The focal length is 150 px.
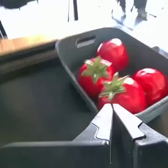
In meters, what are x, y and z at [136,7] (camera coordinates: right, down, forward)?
(0.883, -1.289, 2.467)

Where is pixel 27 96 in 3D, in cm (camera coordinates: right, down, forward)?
(-10.3, 2.4, 29.4)

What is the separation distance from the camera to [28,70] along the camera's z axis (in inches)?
13.42

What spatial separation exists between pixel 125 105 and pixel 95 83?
6.2 centimetres

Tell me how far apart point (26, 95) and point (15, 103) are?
0.074 ft

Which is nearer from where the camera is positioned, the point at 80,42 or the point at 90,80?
the point at 90,80

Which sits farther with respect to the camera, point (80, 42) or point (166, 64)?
point (80, 42)

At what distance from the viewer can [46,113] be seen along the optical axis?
0.872 feet

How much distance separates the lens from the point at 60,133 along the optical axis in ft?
0.783

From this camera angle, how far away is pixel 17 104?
0.930 feet

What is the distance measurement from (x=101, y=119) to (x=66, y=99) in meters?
0.211

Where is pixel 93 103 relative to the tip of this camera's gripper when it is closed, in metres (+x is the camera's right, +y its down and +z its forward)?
(-0.009, 0.009, 0.103)

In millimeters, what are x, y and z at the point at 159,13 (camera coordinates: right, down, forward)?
(1322, -1241, 2549)

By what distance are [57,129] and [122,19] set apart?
254.9 centimetres

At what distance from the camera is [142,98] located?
0.191 m

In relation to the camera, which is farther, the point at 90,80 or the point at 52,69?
the point at 52,69

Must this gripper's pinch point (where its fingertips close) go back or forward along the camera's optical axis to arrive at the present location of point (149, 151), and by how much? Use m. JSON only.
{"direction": "back", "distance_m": 0.061}

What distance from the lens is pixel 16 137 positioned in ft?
0.787

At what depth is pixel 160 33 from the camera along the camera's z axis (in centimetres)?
206.6

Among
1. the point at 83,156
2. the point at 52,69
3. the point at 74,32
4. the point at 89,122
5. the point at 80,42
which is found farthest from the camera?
the point at 74,32

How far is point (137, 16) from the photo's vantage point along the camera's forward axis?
2486mm

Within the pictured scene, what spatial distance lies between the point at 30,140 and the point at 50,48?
0.217 meters

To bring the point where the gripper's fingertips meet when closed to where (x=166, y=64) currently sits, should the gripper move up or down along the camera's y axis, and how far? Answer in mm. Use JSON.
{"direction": "up", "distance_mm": 49}

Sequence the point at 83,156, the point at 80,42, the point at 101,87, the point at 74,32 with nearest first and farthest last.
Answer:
the point at 83,156
the point at 101,87
the point at 80,42
the point at 74,32

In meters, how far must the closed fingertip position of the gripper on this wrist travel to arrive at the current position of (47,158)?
0.077

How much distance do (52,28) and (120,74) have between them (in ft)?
0.986

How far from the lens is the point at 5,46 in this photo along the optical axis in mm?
414
